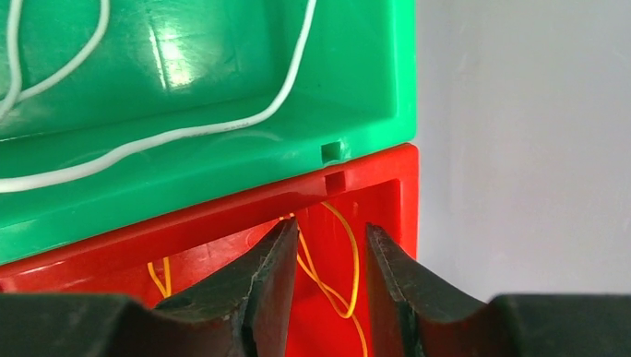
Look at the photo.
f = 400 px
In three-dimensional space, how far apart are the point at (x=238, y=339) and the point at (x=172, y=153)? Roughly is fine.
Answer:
7 cm
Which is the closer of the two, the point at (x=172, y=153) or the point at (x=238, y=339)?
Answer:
the point at (x=238, y=339)
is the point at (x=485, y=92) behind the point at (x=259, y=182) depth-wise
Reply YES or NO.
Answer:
YES
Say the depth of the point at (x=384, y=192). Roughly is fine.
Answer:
14 cm
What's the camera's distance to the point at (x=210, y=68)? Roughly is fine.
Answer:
17 cm
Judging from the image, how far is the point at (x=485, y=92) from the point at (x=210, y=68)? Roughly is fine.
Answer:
15 cm
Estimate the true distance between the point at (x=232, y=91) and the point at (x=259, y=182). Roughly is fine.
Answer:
8 cm
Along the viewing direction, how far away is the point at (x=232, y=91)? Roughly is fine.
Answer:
18 cm
